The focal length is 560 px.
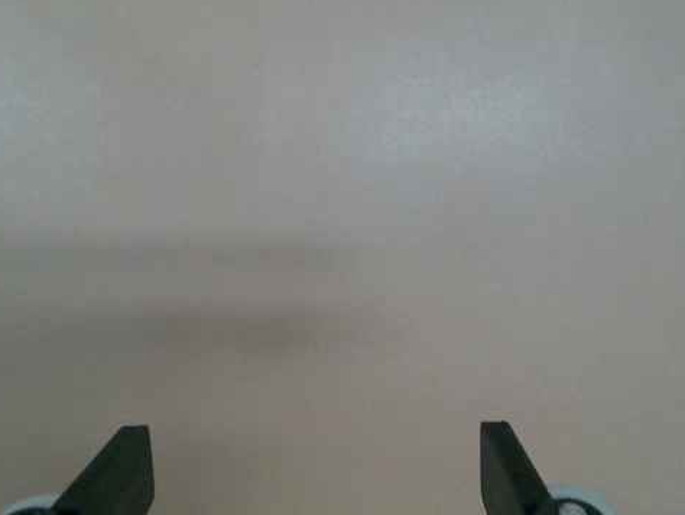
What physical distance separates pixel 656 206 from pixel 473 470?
365 millimetres

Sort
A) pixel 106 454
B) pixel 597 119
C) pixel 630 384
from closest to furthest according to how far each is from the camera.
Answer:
pixel 106 454
pixel 597 119
pixel 630 384

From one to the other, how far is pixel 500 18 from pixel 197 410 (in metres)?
0.553

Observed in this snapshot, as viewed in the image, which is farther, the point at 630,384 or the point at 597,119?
the point at 630,384

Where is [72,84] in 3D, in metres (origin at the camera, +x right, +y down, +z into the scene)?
(-0.296, -0.190, 0.608)

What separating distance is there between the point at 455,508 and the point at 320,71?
1.720ft

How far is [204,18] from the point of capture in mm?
591

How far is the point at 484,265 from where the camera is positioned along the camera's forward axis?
62.1 cm

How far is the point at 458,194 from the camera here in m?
0.610

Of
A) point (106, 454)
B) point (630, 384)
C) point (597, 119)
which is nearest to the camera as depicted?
point (106, 454)

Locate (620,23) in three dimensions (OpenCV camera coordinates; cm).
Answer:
(29.7, -24.9, 57.4)

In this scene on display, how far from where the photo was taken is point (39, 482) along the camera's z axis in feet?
2.233

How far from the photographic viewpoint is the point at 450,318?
2.074ft

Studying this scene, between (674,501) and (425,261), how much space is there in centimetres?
40.9

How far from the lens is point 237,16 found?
58.9cm

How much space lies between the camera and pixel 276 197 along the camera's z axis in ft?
2.028

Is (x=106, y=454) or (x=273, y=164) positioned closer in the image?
(x=106, y=454)

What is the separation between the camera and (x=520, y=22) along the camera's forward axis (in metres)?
0.578

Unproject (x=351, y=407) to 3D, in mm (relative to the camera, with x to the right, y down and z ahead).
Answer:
(11, 171, 652)

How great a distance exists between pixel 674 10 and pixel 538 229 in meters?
0.271

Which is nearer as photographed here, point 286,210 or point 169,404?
point 286,210

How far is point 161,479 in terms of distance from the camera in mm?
674

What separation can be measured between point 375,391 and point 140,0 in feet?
1.649
